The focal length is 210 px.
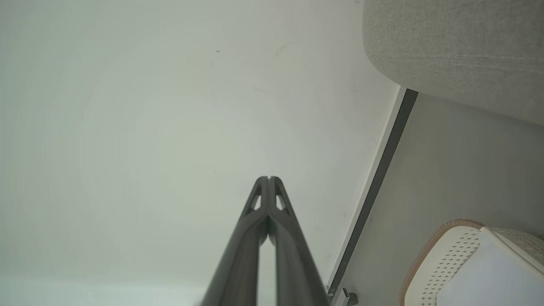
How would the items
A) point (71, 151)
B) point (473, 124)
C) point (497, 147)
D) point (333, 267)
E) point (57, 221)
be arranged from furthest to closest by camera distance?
point (333, 267), point (57, 221), point (71, 151), point (473, 124), point (497, 147)

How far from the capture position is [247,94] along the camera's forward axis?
59.6 centimetres

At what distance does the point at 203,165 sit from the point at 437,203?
69.5cm

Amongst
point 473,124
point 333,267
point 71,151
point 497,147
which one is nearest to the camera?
point 497,147

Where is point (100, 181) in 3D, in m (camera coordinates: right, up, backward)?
(-0.579, -0.040, -0.692)

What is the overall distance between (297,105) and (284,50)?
15.0 centimetres

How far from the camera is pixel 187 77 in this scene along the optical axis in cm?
56.4

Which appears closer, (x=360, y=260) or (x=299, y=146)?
(x=299, y=146)

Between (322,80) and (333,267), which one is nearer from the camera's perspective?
(322,80)

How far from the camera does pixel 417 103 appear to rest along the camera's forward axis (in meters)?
0.626

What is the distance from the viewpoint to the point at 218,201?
774mm

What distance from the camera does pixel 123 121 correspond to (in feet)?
1.981

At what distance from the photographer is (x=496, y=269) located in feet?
1.144

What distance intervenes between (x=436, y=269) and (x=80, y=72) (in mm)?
981

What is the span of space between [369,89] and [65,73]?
843 mm

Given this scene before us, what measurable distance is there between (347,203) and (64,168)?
99.9cm

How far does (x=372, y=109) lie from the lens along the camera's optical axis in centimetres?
64.5

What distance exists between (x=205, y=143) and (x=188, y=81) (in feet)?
0.602

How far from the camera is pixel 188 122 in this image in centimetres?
62.3

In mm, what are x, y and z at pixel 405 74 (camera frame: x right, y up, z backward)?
(182, 129, -277)

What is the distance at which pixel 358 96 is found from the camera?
2.035 ft

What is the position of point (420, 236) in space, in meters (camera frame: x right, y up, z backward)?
(0.435, -0.195, -0.592)
